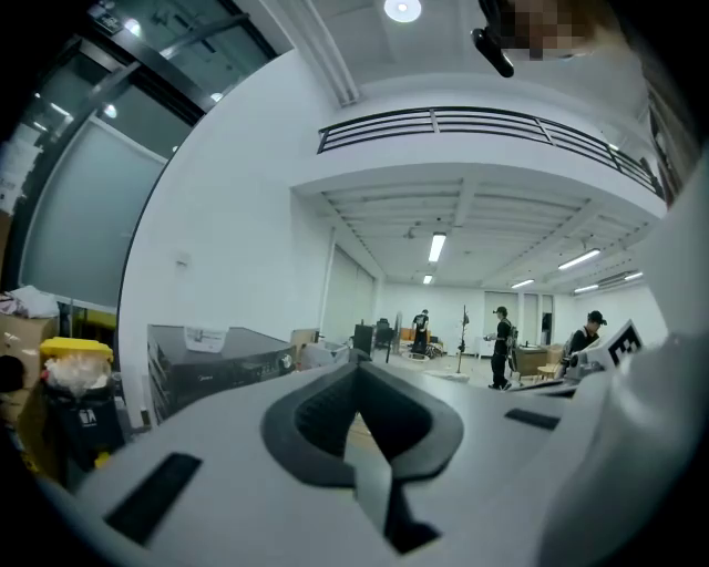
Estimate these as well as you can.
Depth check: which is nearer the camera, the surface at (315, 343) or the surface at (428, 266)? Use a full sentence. Comparing the surface at (315, 343) and the surface at (428, 266), the smaller distance from the camera belongs to the surface at (315, 343).
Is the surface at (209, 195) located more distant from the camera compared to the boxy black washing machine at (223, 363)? yes
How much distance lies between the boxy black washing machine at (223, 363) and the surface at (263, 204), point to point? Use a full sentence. In the real scene, the boxy black washing machine at (223, 363) and the surface at (263, 204) are separated by 1.51 meters, point to point.
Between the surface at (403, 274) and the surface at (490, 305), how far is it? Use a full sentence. The surface at (490, 305) and the surface at (403, 274) are 3.50 meters apart.
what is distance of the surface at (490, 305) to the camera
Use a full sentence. From the lens, the surface at (490, 305) is about 5.10 meters away.
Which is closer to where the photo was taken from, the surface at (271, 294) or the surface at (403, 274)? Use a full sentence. Comparing how far the surface at (271, 294) and the surface at (403, 274) are from the camera, the nearer is the surface at (271, 294).
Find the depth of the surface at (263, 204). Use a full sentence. From the lens, the surface at (263, 204) is about 1.44 meters away.
